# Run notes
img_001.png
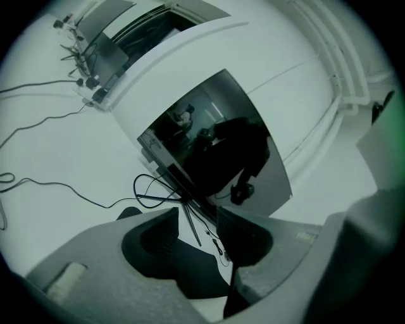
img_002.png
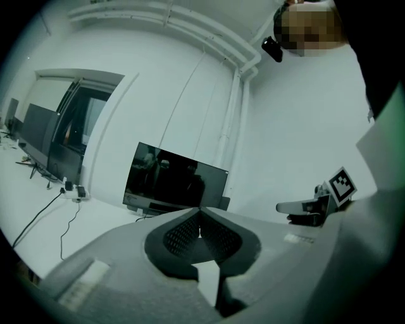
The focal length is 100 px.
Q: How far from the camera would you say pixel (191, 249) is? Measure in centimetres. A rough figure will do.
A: approximately 8 centimetres
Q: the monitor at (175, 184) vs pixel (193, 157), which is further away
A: pixel (193, 157)
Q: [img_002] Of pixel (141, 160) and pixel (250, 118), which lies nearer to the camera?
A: pixel (141, 160)
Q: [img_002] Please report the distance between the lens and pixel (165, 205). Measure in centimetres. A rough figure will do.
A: approximately 52 centimetres
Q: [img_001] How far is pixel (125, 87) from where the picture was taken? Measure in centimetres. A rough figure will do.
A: approximately 38 centimetres
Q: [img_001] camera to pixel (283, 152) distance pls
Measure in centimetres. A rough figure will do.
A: approximately 55 centimetres
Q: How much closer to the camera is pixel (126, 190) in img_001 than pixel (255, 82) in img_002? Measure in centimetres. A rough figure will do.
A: 108 centimetres
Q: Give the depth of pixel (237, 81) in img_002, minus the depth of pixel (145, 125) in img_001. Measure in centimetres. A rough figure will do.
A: 60 centimetres
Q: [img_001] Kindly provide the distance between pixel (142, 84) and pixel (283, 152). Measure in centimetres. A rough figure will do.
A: approximately 98 centimetres
